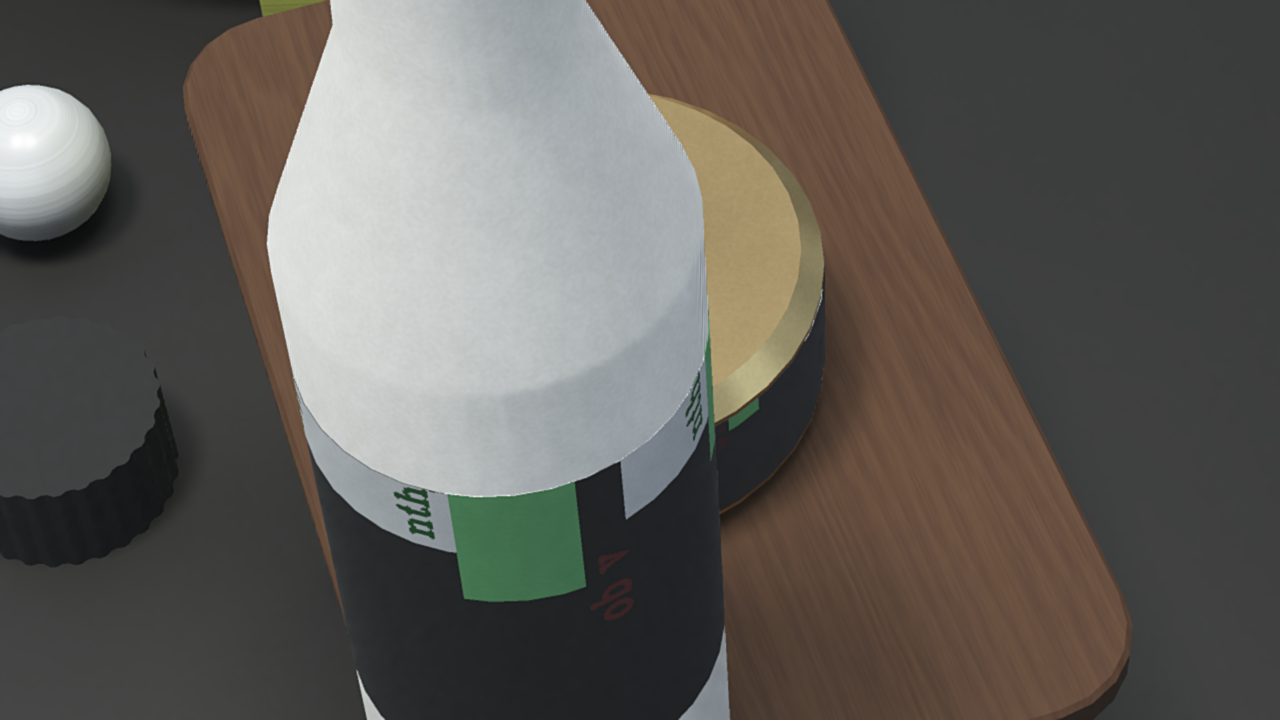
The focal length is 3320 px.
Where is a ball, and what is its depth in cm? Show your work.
Location: (49, 163)
Endpoints: (55, 89), (55, 237)
Apparent size = 237 − 89 = 148 px
Actual size ≈ 3.7 cm
Depth = focal length × actual size ÷ apparent size = 3320 × 3.7 ÷ 148 = 83.0 cm
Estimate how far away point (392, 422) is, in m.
0.447
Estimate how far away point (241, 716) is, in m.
0.768
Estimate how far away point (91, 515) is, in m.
0.784
